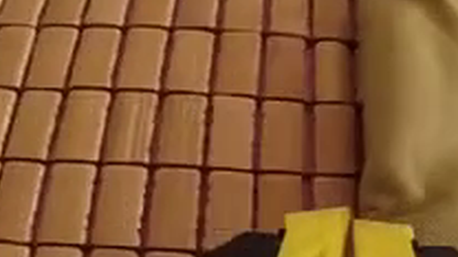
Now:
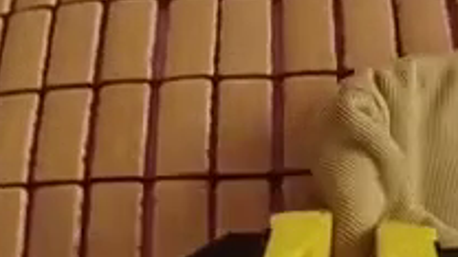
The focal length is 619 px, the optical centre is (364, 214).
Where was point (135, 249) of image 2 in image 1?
[259, 21]
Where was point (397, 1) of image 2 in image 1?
out of view
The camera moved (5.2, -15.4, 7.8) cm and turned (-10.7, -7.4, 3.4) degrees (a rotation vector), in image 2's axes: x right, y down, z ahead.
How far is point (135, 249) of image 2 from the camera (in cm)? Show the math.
Same point in image 1: (259, 21)
Lens distortion: too large to triangulate
Depth ≈ 19.1 cm
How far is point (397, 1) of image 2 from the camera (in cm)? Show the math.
Same point in image 1: out of view, so can't triangulate
Depth ≈ 22.3 cm
